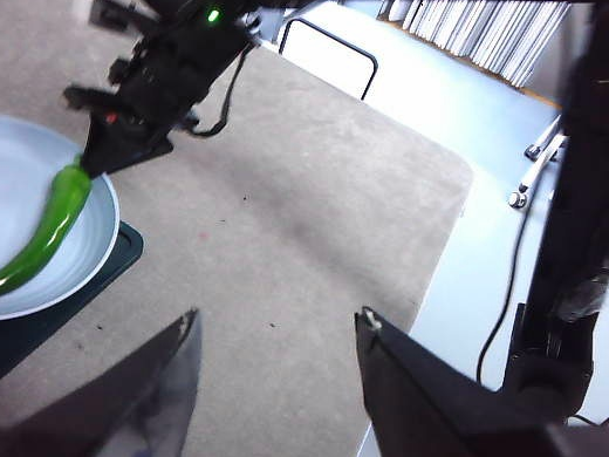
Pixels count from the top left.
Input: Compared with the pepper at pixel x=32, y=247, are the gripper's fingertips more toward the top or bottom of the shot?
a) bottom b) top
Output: a)
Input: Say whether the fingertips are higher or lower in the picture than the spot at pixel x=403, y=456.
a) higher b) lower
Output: a)
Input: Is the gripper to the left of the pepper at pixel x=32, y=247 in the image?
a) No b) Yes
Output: a)
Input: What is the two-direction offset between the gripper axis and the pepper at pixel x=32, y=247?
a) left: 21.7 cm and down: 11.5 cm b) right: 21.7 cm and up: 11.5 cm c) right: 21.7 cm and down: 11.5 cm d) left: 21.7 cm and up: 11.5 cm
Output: a)
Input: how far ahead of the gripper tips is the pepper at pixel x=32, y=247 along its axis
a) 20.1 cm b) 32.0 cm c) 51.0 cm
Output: b)
